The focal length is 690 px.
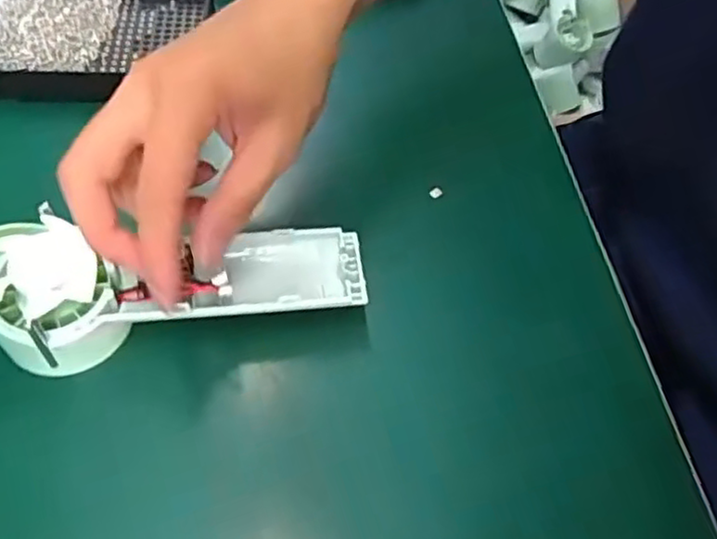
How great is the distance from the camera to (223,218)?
0.289 metres

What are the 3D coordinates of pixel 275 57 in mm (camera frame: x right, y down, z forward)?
(-35, -89, 285)

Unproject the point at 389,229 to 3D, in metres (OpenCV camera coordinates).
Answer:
(0.017, -0.022, 0.385)

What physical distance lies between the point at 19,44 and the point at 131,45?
0.214 ft

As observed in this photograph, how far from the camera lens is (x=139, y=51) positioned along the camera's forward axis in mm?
425

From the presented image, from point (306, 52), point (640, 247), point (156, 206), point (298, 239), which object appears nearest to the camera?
point (156, 206)

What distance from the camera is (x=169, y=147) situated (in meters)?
0.257

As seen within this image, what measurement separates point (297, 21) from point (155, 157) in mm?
89

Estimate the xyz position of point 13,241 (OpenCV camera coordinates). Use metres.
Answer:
(-0.156, -0.013, 0.303)

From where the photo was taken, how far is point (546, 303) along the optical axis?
0.368 metres

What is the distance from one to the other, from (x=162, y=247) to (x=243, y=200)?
0.133ft

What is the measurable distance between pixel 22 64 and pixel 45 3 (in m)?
0.054

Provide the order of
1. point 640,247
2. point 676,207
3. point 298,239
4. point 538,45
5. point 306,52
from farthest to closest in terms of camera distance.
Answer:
point 538,45
point 640,247
point 676,207
point 298,239
point 306,52

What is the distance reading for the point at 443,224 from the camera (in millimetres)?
384

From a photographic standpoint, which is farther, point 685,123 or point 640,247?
point 640,247

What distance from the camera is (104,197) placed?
0.268 metres

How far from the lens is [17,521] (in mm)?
332

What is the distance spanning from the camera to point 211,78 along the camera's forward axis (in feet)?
0.832

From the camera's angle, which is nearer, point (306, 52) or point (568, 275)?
point (306, 52)

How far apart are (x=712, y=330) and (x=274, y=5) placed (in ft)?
0.883

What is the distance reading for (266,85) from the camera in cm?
27.6

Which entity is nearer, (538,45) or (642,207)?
(642,207)

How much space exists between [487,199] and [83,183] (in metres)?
0.216
